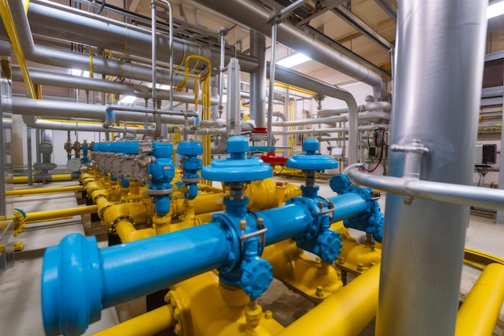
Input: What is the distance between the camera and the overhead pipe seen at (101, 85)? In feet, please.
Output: 12.9 feet
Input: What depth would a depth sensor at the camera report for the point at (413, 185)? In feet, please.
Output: 3.4 feet
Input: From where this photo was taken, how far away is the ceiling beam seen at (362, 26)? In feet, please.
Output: 12.8 feet
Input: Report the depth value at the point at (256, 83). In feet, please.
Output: 12.9 feet
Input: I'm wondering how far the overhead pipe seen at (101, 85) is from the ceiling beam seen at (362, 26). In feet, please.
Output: 12.6 feet
